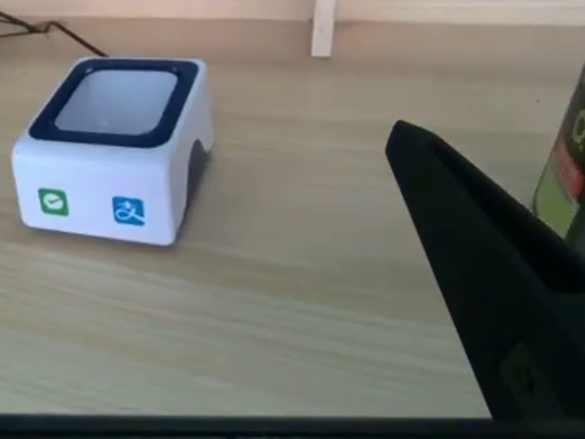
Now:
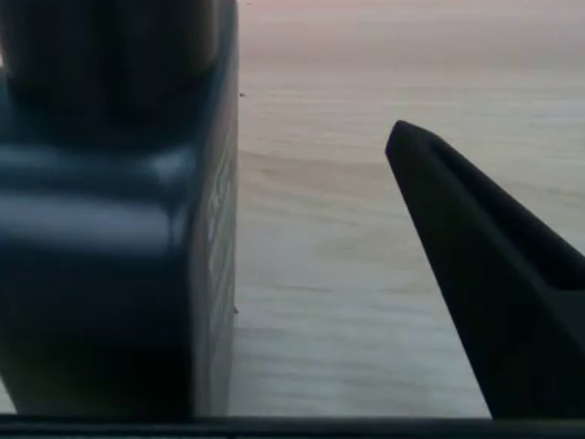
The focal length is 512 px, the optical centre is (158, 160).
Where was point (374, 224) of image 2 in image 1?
out of view
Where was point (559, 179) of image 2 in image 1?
out of view
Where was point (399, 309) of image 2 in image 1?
out of view
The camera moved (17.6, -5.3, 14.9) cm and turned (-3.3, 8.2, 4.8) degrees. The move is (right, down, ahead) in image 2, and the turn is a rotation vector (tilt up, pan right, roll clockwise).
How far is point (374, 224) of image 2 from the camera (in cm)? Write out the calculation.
In image 1: out of view, so can't triangulate
Estimated depth ≈ 18.5 cm
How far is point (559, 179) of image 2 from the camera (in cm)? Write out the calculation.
In image 1: out of view, so can't triangulate
Estimated depth ≈ 19.7 cm
